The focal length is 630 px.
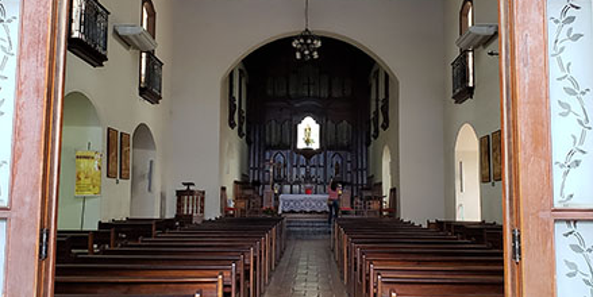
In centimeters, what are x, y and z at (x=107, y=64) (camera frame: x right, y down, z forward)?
(-315, -141, 1042)

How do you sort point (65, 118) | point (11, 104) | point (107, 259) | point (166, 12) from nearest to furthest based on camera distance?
point (11, 104)
point (107, 259)
point (65, 118)
point (166, 12)

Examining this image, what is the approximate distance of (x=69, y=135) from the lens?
10276 millimetres

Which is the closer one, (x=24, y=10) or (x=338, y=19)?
(x=24, y=10)

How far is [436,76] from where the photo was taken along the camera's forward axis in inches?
586

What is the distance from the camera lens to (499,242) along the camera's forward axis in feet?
27.3

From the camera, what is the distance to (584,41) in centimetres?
263

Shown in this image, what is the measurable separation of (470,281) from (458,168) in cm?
999

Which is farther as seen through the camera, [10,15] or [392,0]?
[392,0]

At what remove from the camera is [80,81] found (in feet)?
29.8

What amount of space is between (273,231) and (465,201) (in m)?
5.47

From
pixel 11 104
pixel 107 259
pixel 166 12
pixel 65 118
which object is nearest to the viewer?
pixel 11 104

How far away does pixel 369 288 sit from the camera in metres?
5.19

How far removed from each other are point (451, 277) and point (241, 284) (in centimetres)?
199

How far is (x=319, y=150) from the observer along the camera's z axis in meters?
23.6

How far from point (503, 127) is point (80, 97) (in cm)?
817

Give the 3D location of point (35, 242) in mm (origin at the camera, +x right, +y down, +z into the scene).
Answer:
(-1024, 368, 2472)

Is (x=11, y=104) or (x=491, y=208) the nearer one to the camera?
(x=11, y=104)

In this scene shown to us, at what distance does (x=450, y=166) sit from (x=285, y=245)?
413cm

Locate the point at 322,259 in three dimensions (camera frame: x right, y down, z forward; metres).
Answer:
(0.48, 2.07, 11.79)

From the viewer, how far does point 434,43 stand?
1486 cm

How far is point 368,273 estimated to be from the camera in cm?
542

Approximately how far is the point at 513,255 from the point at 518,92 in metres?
0.66
